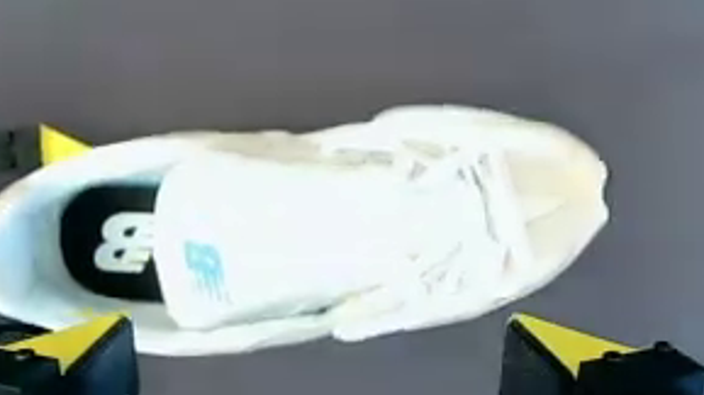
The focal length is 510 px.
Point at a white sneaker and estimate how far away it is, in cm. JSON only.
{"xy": [420, 218], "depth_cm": 18.8}
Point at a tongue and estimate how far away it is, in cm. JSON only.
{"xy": [283, 230], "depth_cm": 18.3}
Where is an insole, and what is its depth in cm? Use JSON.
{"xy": [105, 225], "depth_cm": 23.1}
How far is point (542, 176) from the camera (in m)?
0.205
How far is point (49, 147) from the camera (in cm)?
22.1
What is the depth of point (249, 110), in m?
0.276
